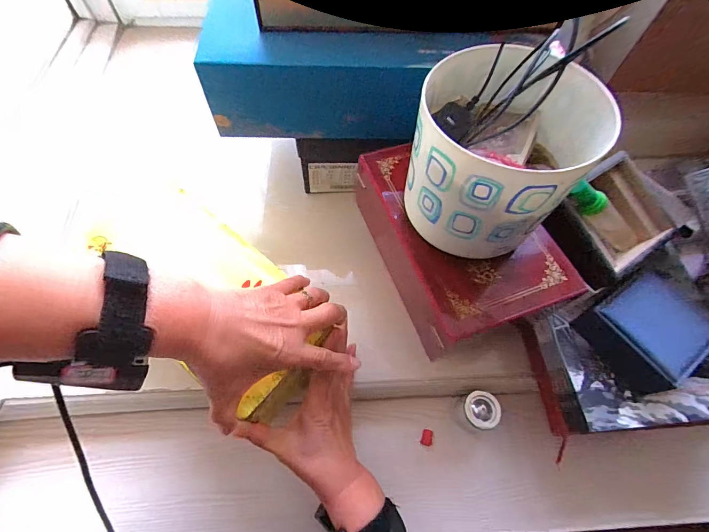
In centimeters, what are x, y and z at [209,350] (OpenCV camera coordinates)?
(-9.8, 5.6, 23.7)

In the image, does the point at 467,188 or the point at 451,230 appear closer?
the point at 467,188

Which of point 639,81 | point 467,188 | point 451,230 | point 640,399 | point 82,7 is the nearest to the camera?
point 467,188

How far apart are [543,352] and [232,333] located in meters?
0.338

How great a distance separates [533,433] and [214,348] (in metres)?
0.373

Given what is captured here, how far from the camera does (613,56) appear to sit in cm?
50.9

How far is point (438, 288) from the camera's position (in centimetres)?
31.5

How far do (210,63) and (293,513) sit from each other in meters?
0.496

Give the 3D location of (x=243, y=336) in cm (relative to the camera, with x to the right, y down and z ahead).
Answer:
(-8.0, 5.1, 25.6)

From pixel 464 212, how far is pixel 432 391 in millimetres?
267

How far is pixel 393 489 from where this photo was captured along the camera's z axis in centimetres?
43.1

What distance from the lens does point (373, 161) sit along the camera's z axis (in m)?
0.382

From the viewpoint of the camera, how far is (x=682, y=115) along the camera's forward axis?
46.9cm

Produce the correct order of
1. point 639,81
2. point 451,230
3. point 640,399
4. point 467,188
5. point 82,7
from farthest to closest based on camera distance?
1. point 82,7
2. point 639,81
3. point 640,399
4. point 451,230
5. point 467,188

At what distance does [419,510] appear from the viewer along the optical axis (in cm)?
41.0

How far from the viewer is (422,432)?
439 mm

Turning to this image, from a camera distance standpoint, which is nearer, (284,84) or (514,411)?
(284,84)

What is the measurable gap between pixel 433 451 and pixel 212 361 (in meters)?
0.314

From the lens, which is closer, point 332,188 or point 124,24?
point 332,188

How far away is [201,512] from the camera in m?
0.405

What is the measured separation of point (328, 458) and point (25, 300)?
267mm

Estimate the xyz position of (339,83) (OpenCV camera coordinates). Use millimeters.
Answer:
(-16, -191, 370)

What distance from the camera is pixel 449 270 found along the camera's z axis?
321 mm
